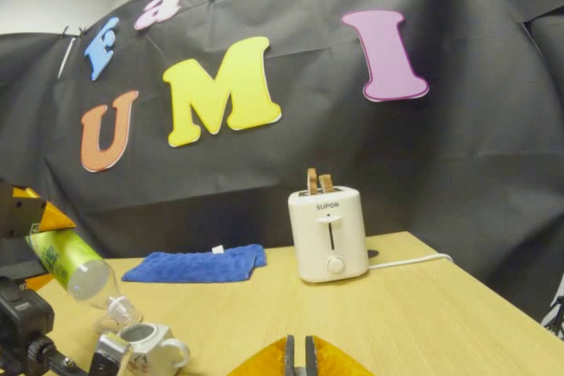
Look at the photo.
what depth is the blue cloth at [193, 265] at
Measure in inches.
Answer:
Maybe 23.4 in.
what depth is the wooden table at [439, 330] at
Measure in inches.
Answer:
Maybe 10.2 in.
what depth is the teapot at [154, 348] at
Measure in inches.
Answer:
Maybe 8.0 in.
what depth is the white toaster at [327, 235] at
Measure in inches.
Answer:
Maybe 17.3 in.
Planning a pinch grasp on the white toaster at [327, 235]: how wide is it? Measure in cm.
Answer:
Probably around 11.9 cm.
